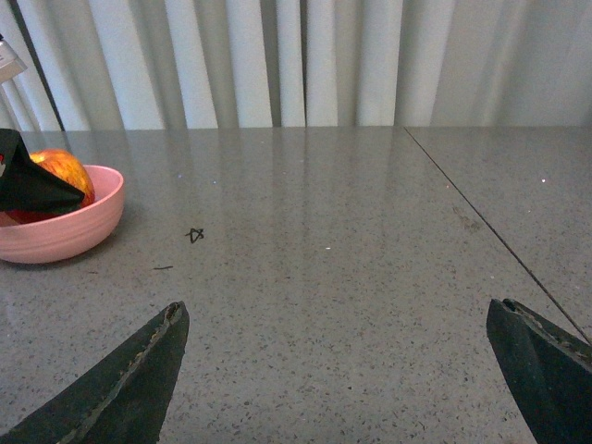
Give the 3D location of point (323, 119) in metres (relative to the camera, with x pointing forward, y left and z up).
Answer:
(0.727, -0.053, 0.211)

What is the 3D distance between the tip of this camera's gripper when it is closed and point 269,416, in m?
0.14

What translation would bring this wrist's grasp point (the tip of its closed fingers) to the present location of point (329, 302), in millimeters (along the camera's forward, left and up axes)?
(188, -18, -37)

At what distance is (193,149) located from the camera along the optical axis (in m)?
0.62

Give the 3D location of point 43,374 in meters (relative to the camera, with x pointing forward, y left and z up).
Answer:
(0.233, 0.162, -0.095)

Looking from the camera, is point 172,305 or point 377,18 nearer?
point 172,305

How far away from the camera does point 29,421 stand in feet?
0.20

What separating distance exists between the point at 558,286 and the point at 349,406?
0.21 metres

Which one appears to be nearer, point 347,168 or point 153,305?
point 153,305

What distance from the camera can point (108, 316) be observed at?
0.28 meters

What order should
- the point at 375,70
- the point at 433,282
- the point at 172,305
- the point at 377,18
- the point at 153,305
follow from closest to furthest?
1. the point at 172,305
2. the point at 153,305
3. the point at 433,282
4. the point at 377,18
5. the point at 375,70

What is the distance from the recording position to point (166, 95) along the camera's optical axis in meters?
0.72

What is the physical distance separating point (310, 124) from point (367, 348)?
1.843 ft

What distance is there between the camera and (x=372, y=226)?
0.39 meters

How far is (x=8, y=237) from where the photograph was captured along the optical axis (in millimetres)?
282

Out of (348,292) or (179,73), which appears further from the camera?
(179,73)

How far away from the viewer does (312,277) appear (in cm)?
31.6

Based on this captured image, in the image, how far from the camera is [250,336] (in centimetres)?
25.9

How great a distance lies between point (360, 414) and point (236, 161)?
43.0 centimetres

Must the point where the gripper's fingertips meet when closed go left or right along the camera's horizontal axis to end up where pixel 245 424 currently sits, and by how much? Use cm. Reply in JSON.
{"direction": "left", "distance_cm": 3.6}

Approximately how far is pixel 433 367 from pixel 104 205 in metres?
0.29

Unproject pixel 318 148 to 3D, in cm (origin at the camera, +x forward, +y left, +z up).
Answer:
(60.6, -3.7, 12.8)

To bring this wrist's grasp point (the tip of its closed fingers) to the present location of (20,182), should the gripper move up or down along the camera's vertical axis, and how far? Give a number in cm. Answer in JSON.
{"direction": "up", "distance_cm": 5.7}

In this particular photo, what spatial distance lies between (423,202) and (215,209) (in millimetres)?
245

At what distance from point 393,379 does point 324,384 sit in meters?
0.04

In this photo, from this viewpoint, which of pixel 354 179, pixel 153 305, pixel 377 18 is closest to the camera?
pixel 153 305

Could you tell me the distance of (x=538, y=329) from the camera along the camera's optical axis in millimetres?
83
